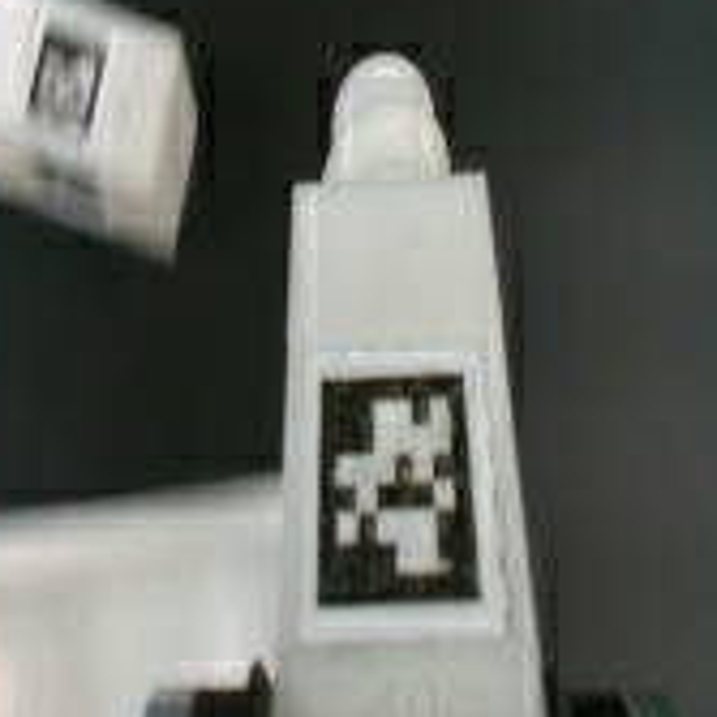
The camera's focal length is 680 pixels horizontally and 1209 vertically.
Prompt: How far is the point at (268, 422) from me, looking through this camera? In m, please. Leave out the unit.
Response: 0.218

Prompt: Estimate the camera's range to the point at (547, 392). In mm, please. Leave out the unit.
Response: 224

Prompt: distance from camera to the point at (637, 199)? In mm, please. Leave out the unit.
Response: 237

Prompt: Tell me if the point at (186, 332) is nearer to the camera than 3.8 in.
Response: No.

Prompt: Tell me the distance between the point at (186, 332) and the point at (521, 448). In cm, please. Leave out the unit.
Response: 11.1

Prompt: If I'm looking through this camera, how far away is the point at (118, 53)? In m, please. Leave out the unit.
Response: 0.203

